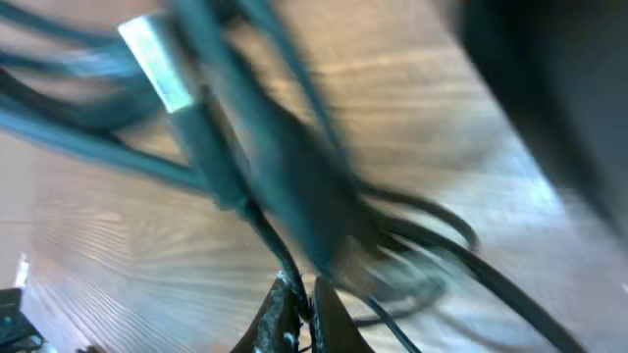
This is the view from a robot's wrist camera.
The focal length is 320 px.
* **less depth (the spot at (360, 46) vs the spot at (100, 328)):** the spot at (360, 46)
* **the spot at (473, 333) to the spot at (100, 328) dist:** 51.3 centimetres
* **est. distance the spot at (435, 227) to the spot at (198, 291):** 25.8 centimetres
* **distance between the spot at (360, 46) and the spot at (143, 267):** 37.7 centimetres
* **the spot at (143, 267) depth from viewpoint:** 41.3 centimetres
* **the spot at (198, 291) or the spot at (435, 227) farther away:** the spot at (198, 291)
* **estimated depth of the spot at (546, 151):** 17.3 centimetres
